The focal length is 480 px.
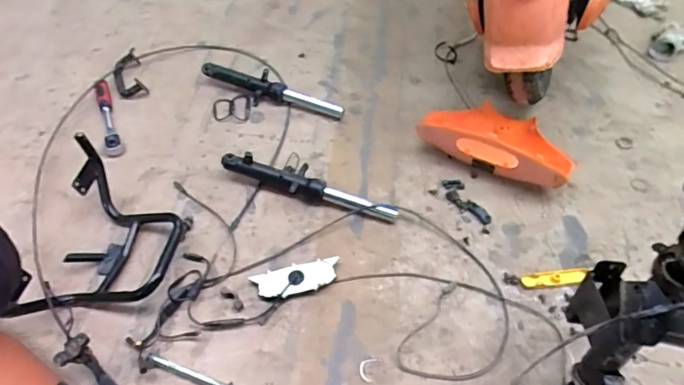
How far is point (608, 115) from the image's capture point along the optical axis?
40.62 inches

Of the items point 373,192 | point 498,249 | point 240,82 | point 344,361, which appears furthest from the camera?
point 240,82

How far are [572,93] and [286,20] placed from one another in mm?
704

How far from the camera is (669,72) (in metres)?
1.13

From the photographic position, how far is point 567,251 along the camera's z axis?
0.85 m

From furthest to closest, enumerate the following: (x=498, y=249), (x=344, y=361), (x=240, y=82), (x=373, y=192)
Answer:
(x=240, y=82) → (x=373, y=192) → (x=498, y=249) → (x=344, y=361)

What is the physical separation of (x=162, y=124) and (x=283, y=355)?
0.56m

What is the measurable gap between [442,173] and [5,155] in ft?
2.92

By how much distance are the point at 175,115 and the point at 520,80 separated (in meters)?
0.71

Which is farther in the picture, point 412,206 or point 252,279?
point 412,206

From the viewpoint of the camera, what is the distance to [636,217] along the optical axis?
880 mm

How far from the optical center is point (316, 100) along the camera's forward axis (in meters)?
1.04

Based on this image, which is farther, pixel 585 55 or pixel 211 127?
pixel 585 55

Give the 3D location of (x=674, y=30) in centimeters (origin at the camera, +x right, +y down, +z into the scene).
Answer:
(78.5, -38.2, 113.9)

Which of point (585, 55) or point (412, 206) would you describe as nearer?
point (412, 206)

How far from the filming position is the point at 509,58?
823mm

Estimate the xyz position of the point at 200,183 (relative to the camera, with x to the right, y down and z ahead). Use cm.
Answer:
(-27.8, -1.8, 94.3)

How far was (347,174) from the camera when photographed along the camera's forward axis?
96.2cm

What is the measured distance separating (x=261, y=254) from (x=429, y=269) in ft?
0.97

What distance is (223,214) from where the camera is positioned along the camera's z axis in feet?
2.98

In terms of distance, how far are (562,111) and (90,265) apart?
99.9cm

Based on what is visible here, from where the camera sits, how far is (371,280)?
825mm

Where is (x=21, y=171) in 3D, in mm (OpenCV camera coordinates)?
(-647, -42, 972)
